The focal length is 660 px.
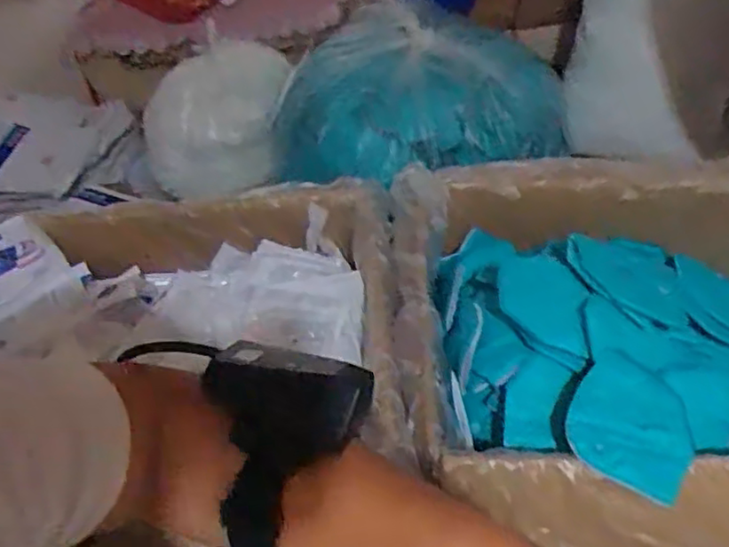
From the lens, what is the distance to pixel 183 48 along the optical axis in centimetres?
175.0

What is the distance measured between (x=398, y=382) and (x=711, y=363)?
33.2 cm

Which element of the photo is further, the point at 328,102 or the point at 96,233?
the point at 328,102

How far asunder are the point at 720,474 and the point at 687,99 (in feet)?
4.811

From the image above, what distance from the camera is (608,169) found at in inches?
35.50

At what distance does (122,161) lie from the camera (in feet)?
5.545

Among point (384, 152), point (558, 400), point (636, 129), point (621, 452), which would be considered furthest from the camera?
point (636, 129)

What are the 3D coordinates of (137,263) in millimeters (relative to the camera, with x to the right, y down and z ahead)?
(-313, -14, 906)

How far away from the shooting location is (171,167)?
1.682 metres

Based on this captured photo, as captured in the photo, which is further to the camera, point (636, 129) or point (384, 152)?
point (636, 129)

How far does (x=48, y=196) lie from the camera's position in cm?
162.7

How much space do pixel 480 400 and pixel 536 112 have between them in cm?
118.5

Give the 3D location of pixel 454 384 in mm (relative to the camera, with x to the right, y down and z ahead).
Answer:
(92, 114, 671)

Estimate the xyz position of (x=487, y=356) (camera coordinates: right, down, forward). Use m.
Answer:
(0.127, 0.085, 0.675)

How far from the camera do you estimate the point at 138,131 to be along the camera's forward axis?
69.70 inches

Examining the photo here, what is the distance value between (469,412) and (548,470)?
13.6 centimetres

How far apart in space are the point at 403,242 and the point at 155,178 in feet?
3.515

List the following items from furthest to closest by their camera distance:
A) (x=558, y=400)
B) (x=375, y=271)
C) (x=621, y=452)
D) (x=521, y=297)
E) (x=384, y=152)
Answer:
(x=384, y=152), (x=375, y=271), (x=521, y=297), (x=558, y=400), (x=621, y=452)

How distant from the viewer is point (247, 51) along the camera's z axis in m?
1.652

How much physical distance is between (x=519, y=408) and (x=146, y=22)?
60.66 inches

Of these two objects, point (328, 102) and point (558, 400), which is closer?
point (558, 400)

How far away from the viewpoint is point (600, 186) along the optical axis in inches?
34.28

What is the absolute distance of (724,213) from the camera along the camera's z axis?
2.914 feet
